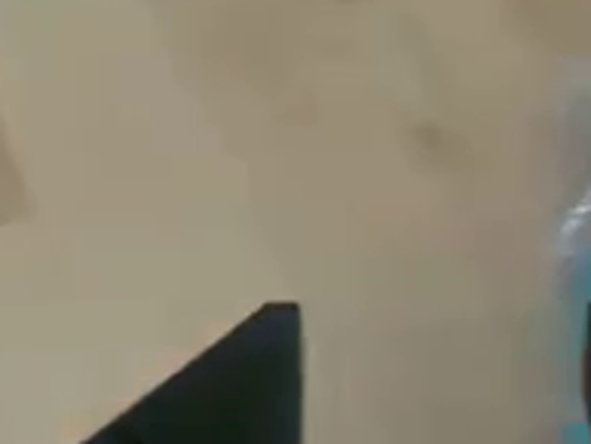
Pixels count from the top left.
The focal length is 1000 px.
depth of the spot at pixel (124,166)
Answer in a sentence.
The spot at pixel (124,166) has a depth from the camera of 241 mm.
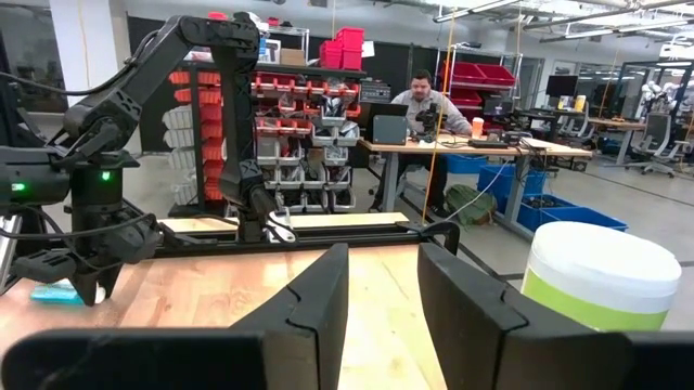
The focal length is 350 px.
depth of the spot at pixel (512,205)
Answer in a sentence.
The spot at pixel (512,205) has a depth from the camera of 2973 mm.
